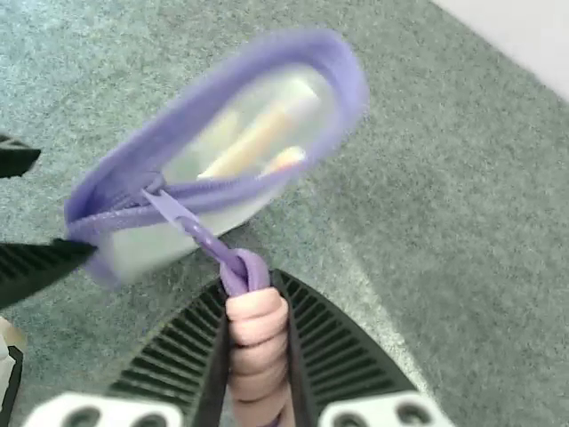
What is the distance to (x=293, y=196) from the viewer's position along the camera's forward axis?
0.357 metres

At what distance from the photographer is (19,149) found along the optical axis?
134 mm

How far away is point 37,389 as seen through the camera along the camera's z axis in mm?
287

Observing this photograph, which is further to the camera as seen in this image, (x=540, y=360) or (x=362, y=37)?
(x=362, y=37)

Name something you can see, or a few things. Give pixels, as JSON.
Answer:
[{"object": "purple zip cord", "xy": [191, 227]}]

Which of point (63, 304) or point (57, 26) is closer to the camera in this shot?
point (63, 304)

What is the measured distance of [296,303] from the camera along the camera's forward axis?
11.3cm

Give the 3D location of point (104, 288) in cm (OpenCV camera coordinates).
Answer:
(-14.7, 5.8, 31.3)

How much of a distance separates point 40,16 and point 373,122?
12.82 inches

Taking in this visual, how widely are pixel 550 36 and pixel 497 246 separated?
0.219 m

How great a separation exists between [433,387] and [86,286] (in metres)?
0.288

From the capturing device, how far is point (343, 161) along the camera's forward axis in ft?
1.225

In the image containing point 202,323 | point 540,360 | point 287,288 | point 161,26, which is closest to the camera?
point 202,323

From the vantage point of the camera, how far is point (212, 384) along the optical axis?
88 millimetres

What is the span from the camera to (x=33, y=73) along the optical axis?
0.352 meters

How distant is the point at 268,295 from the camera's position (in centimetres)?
10.6

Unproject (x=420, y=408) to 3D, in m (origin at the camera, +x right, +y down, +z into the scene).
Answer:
(0.024, 0.036, 0.075)

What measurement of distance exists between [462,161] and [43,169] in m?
0.376
